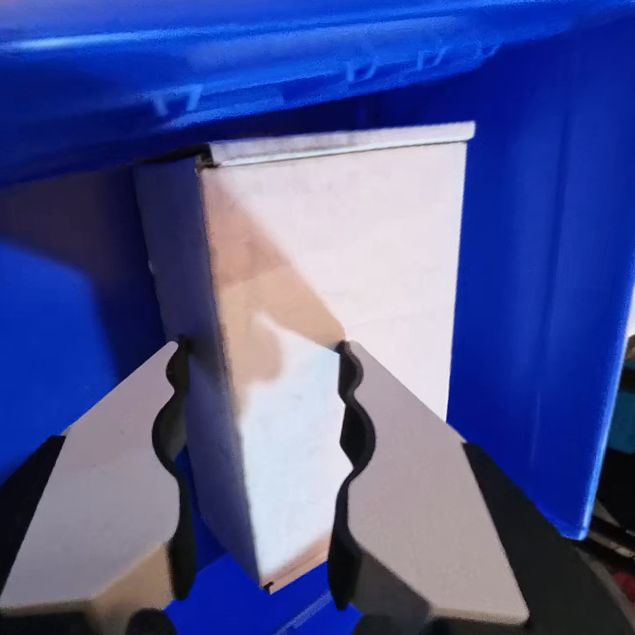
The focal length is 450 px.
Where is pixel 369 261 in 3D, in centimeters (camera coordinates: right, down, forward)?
(1.6, -1.6, 15.3)

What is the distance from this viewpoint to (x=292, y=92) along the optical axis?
0.116 m

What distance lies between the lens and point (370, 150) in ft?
0.471

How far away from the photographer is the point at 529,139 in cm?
18.1

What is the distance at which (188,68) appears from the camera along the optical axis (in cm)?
7.4

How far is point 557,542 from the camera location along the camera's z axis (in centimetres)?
7.2

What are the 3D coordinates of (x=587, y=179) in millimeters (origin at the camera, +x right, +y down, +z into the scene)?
(90, -44, 173)

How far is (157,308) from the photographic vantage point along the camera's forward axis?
0.542ft

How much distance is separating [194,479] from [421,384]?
0.340 feet

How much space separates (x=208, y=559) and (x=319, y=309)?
14.5 centimetres

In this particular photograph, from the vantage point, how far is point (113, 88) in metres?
0.071

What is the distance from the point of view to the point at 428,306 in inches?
6.94

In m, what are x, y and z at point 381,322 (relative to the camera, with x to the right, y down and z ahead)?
(0.021, 0.004, 0.163)

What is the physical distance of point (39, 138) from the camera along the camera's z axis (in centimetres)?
8.6
